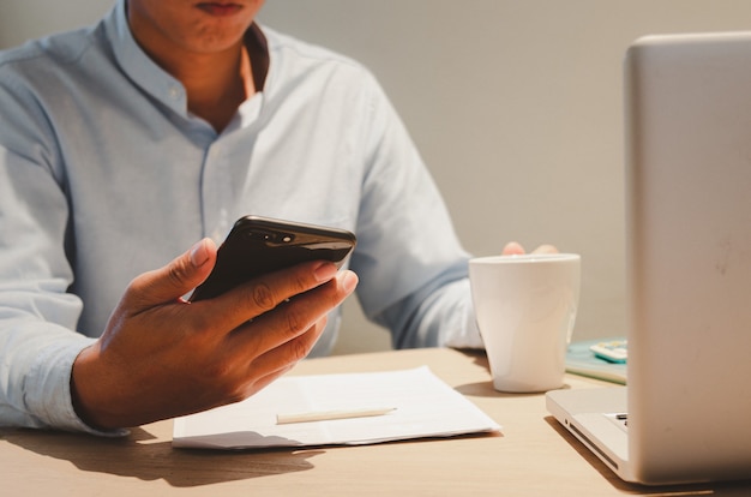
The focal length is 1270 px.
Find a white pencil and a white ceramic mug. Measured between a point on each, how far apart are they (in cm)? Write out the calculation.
White pencil: pixel (331, 414), depth ≈ 88.6 cm
White ceramic mug: pixel (526, 316), depth ≈ 96.8 cm
Offset in the image plane ≈ 15.9 cm
Depth offset = 96.8 - 88.6 = 8.2 cm
Distance = √(offset in the image plane² + depth offset²) = √(15.9² + 8.2²) = 17.9 cm
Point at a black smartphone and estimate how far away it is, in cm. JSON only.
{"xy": [271, 251], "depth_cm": 80.1}
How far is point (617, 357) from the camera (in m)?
1.045
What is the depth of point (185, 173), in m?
1.341
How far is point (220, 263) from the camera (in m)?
0.814
